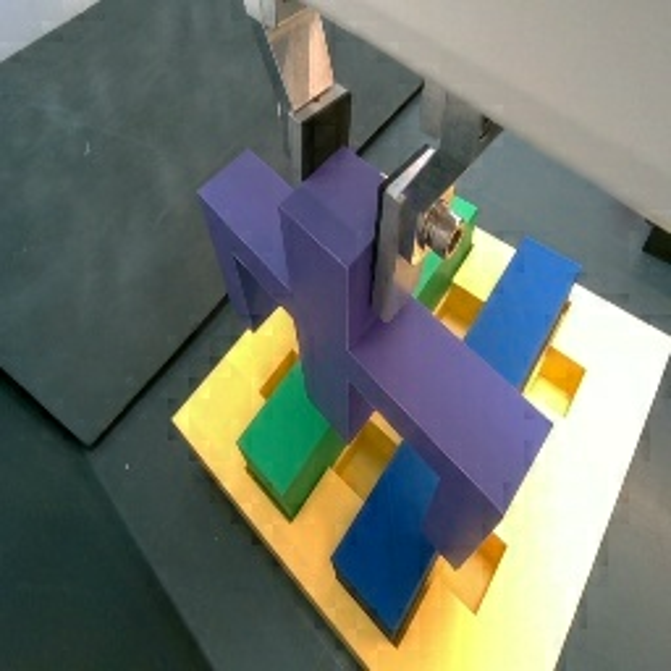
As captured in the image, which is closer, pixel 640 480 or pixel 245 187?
pixel 245 187

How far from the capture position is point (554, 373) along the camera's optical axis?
271mm

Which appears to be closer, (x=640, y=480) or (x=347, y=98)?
(x=347, y=98)

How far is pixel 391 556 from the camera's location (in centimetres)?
19.2

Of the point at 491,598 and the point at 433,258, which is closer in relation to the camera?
the point at 491,598

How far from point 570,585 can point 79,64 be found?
42.7 centimetres

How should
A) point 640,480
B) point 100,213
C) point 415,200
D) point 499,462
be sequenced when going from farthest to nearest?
1. point 100,213
2. point 640,480
3. point 499,462
4. point 415,200

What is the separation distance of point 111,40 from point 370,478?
0.333 m

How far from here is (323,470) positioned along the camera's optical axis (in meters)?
0.242

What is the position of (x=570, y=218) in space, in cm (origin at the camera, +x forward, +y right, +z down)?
(38.3, 22.8, -8.5)

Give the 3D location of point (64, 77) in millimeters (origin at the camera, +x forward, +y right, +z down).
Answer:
(320, -207, -154)

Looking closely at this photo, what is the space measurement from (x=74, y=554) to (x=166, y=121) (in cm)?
26.5

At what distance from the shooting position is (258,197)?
0.181m

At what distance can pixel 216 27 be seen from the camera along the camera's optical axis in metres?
0.376

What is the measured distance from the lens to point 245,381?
0.278 metres

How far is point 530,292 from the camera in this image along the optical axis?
0.821ft

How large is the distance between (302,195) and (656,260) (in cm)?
36.4

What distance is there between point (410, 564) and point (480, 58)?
0.559 ft

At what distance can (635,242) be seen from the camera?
1.184 ft

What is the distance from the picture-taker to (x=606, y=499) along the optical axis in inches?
8.54

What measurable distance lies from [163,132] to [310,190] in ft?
0.917

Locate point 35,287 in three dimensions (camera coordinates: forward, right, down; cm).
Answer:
(30.9, -22.2, -2.9)

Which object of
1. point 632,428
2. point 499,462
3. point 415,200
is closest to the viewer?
point 415,200
